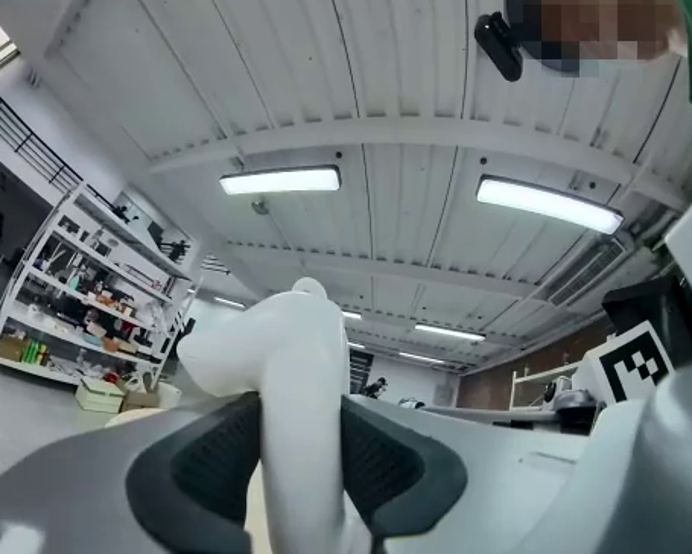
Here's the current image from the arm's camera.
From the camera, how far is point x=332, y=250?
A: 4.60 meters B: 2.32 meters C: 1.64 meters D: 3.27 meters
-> D: 3.27 meters
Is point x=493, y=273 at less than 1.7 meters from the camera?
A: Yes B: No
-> B: No
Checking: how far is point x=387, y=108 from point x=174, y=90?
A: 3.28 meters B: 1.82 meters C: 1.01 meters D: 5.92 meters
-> B: 1.82 meters
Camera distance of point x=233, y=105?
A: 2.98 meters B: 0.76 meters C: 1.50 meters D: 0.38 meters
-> C: 1.50 meters
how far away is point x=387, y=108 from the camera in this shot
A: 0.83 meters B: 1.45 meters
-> B: 1.45 meters
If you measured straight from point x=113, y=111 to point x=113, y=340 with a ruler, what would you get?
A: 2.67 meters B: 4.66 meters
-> A: 2.67 meters
